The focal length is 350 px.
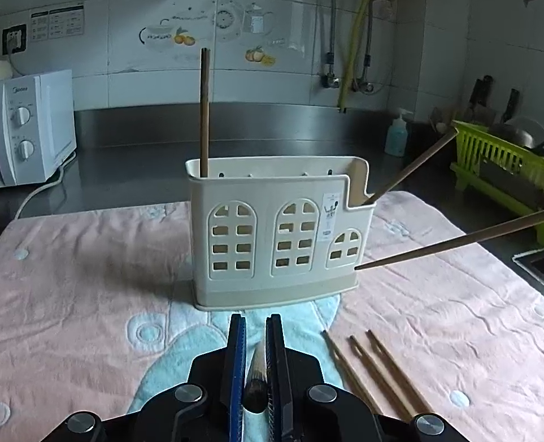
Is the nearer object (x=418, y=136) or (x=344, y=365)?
(x=344, y=365)

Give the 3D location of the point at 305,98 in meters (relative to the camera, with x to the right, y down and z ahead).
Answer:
(0.116, -0.421, 1.141)

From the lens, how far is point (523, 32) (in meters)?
0.794

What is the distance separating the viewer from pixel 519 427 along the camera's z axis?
0.711 ft

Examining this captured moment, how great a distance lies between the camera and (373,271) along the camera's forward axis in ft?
1.447

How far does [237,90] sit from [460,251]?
0.838 meters

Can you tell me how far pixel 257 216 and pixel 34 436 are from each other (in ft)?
0.897

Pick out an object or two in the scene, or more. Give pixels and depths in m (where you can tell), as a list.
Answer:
- cream utensil holder (282, 239): 0.335 m
- pink towel (73, 301): 0.332 m
- wooden chopstick (256, 380)
- green dish rack (520, 176): 0.644 m

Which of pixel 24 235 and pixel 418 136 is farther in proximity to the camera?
pixel 418 136

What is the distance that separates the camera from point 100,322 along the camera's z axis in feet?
1.024

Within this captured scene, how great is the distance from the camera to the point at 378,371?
0.286 meters

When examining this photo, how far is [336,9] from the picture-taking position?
102.1 cm

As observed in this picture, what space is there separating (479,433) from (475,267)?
11.80 inches

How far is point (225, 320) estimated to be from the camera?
0.340m

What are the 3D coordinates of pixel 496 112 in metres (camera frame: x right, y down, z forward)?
(0.781, -0.384, 0.985)

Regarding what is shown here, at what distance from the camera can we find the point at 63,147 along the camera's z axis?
30.34 inches

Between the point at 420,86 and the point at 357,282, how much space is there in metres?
0.947

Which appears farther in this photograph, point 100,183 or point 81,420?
point 100,183
